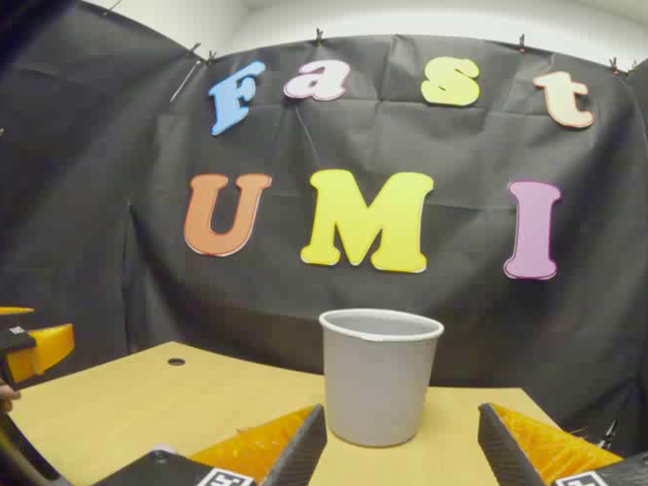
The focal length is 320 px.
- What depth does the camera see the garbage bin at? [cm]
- 42.1 centimeters
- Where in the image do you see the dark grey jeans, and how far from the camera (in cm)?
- I'd need a view that shows the dark grey jeans, and this one doesn't.
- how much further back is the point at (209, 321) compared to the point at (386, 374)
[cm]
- 55.5 centimeters
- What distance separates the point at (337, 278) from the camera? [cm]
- 85.1 centimeters
